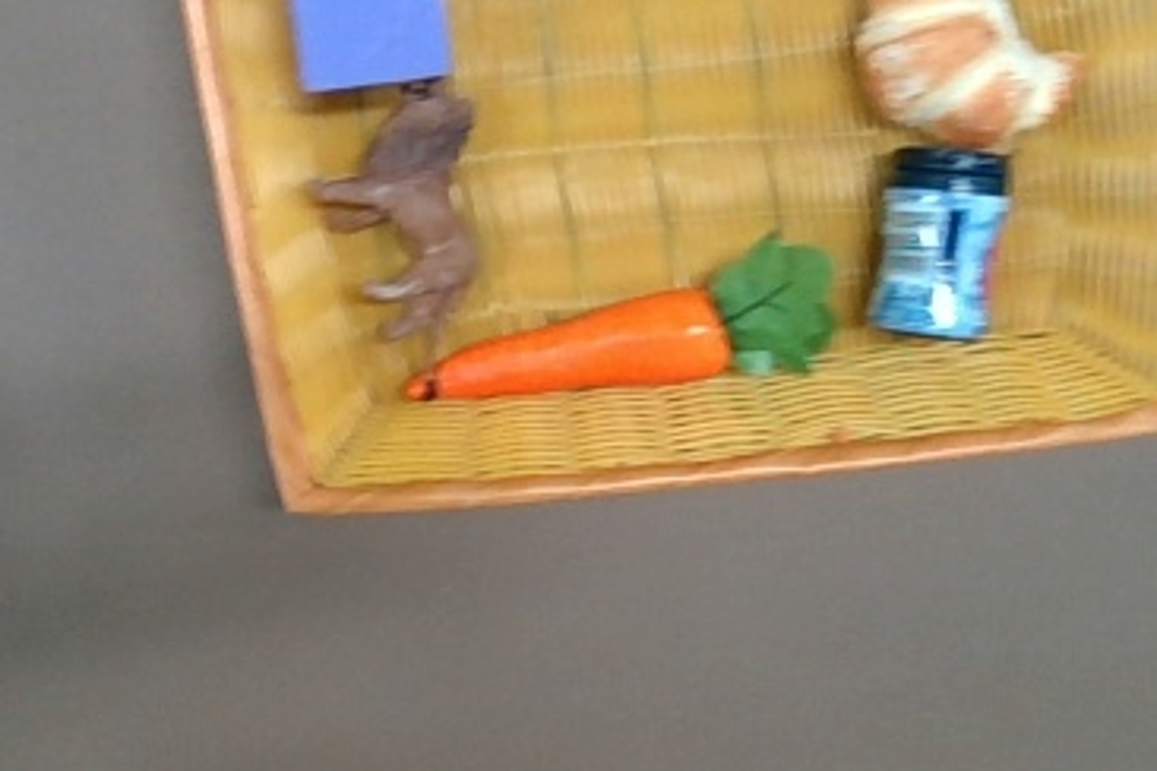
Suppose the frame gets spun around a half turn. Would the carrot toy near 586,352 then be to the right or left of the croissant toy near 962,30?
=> Right
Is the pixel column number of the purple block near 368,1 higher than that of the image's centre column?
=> No
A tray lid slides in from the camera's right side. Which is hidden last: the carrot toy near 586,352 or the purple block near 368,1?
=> The purple block
